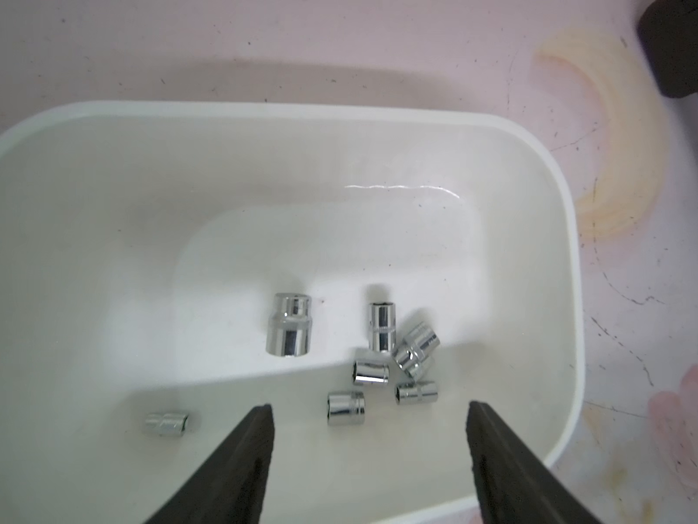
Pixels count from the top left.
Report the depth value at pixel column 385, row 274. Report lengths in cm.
18.5 centimetres
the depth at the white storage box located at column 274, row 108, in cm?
11.5 centimetres
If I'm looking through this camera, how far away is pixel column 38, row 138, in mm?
107 millimetres
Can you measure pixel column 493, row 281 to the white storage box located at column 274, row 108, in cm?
16.2 centimetres
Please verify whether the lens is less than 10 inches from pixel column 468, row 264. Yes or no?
Yes
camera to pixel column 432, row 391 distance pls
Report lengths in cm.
18.6 centimetres
